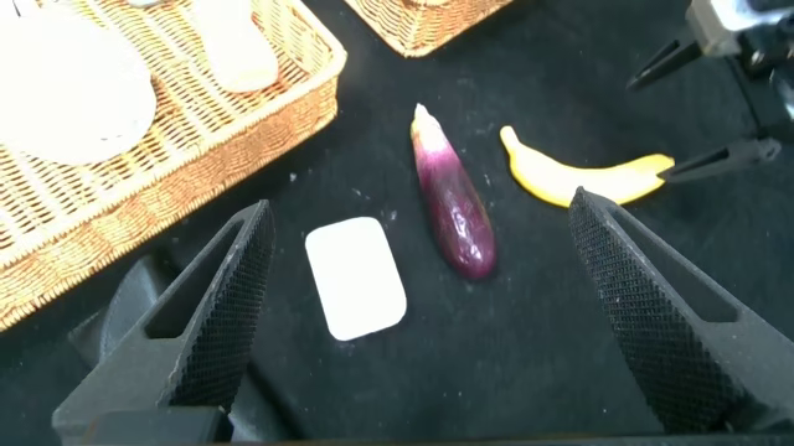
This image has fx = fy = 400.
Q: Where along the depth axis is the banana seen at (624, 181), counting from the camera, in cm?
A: 37.4 cm
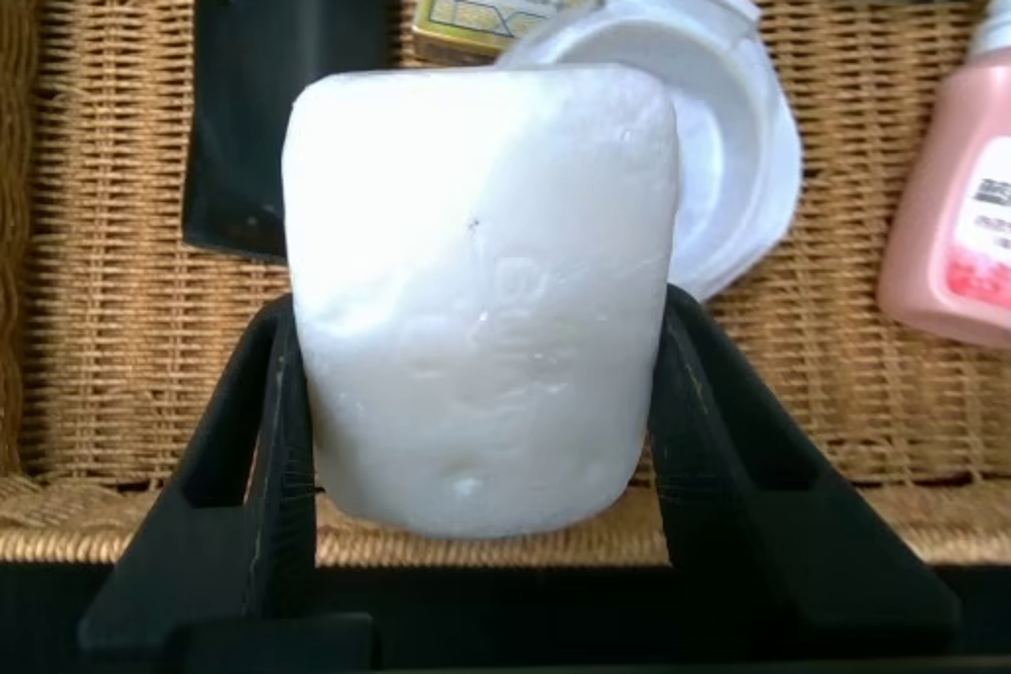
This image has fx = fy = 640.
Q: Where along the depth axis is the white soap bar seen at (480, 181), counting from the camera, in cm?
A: 9.1 cm
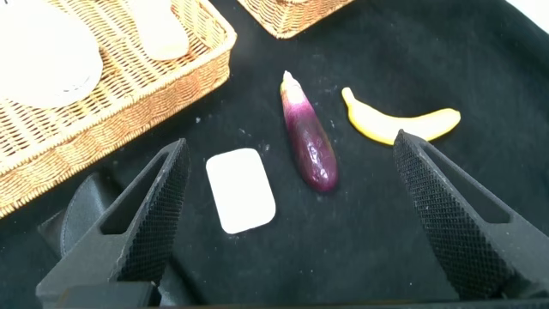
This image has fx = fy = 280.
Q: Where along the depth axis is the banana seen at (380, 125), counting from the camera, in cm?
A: 36.3 cm
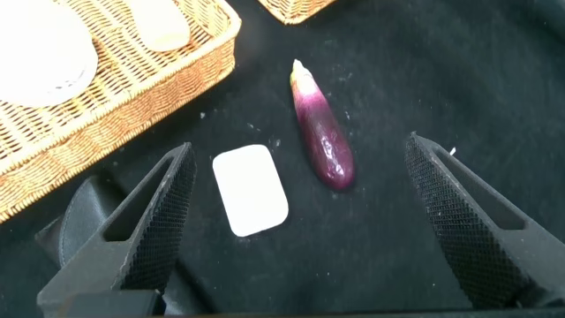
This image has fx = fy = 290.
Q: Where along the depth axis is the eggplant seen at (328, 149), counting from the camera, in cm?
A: 29.9 cm
